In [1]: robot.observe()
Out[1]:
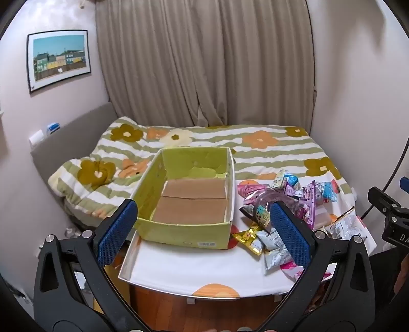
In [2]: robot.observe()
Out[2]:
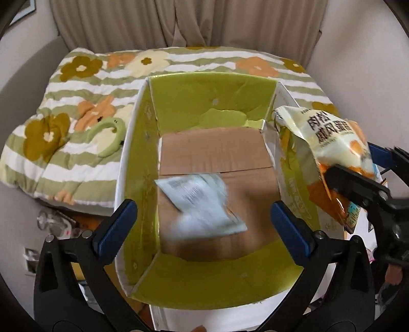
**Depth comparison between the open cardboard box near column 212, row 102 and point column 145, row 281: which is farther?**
open cardboard box near column 212, row 102

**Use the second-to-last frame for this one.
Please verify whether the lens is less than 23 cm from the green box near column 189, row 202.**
no

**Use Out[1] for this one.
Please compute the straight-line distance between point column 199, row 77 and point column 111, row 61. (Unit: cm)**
98.0

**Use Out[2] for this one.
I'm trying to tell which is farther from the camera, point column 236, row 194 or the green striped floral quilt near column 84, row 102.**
green striped floral quilt near column 84, row 102

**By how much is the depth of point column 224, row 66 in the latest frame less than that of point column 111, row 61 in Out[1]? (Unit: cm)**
41.6

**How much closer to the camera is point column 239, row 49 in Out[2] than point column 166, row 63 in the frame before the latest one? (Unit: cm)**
36.8

